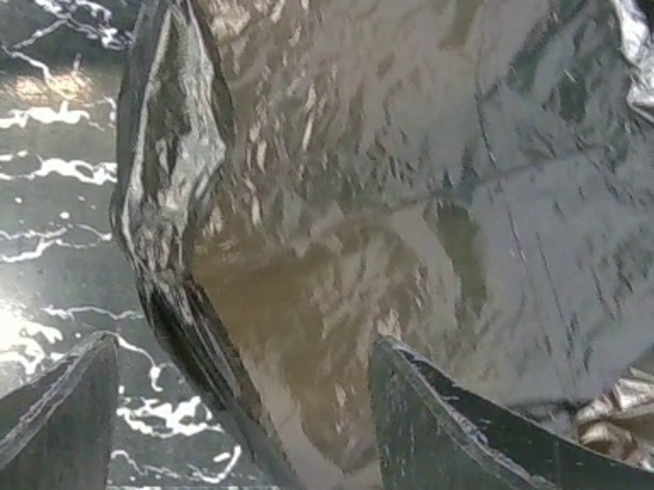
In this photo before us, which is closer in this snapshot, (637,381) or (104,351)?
(104,351)

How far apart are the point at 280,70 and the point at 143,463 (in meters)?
0.356

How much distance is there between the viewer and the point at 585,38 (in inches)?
7.71

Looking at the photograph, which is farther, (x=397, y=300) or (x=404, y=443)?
(x=397, y=300)

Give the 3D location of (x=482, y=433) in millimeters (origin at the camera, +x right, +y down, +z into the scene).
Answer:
(21, 25, 91)

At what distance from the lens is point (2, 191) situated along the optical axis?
0.402 meters

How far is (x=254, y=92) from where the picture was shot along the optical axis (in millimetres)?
156

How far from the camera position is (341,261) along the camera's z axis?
17.7 centimetres

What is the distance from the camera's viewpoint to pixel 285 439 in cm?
17.2

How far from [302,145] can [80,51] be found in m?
0.312

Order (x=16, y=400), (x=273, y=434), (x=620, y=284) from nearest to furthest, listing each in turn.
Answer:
(x=16, y=400) → (x=273, y=434) → (x=620, y=284)

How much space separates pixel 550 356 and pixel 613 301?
1.04 inches

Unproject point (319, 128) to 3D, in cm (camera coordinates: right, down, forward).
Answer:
(-0.2, -2.9, 16.8)

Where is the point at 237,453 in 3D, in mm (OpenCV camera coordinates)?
(-63, 148, 464)

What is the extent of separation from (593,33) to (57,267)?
1.114ft

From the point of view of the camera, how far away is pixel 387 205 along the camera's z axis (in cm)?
18.1

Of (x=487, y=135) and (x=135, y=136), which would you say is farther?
(x=487, y=135)

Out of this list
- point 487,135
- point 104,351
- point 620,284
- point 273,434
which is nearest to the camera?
point 104,351

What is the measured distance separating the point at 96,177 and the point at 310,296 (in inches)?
11.65

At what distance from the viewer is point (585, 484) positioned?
0.228 feet

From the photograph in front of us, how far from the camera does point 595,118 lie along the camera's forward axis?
0.663 feet

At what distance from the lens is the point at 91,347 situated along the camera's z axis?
12.8cm

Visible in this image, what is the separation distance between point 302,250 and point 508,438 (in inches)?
3.50
